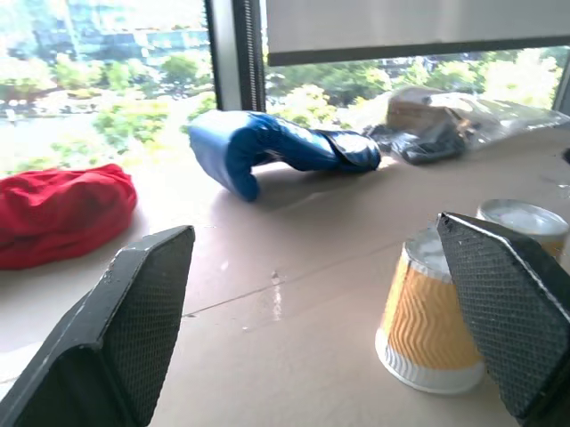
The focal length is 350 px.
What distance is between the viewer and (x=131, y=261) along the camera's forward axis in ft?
0.234

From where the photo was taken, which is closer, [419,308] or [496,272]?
[496,272]

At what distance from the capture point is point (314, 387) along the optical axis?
8.91 inches

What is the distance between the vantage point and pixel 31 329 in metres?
0.273

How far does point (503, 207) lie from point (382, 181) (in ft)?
0.964

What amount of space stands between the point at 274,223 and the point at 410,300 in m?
0.231

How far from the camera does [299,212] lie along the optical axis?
1.448 ft

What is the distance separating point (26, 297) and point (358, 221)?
34.1 centimetres

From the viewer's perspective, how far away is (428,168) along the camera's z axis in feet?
1.830

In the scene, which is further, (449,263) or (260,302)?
(260,302)

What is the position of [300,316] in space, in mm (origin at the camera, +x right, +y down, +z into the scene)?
(10, 86, 286)

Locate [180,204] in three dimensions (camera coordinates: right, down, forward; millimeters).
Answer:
(-146, -10, 476)

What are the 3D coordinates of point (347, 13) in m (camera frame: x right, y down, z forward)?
(0.134, -0.448, 0.787)

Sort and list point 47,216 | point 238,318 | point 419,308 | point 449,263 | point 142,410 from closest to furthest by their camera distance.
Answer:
point 142,410, point 449,263, point 419,308, point 238,318, point 47,216

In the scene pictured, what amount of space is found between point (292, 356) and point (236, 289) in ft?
0.302

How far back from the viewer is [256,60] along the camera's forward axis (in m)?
0.721

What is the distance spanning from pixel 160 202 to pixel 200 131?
0.369ft

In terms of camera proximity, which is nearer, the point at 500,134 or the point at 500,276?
the point at 500,276

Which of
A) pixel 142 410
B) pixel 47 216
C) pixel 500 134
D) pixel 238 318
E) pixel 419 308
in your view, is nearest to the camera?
pixel 142 410

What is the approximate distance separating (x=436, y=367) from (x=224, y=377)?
5.38 inches

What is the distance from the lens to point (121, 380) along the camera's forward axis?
0.200 feet

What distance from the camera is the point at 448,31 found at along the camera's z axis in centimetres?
89.3

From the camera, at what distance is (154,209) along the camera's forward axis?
0.462 m
